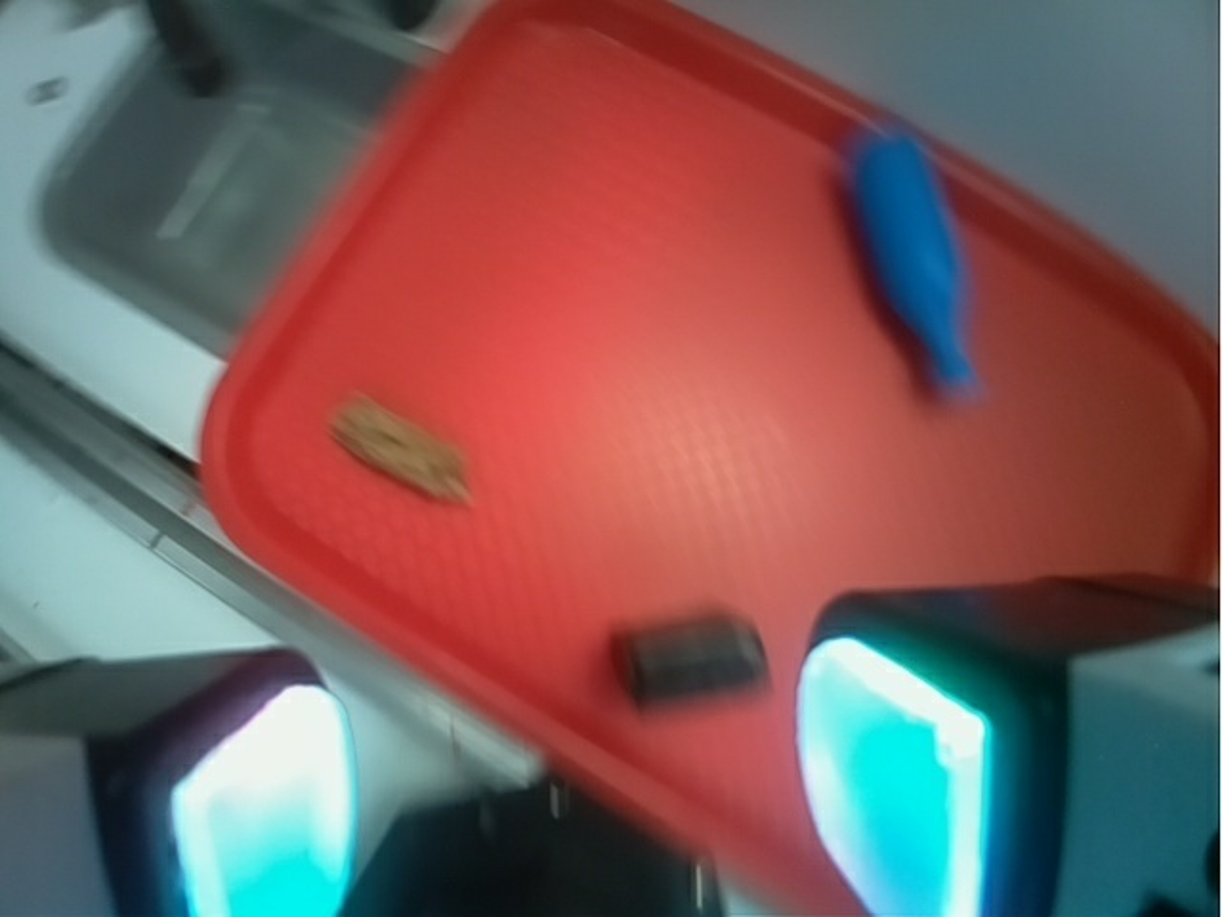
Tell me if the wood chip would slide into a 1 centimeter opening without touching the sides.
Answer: No
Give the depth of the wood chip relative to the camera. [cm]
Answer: 25.0 centimeters
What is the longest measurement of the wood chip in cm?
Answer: 6.2 centimeters
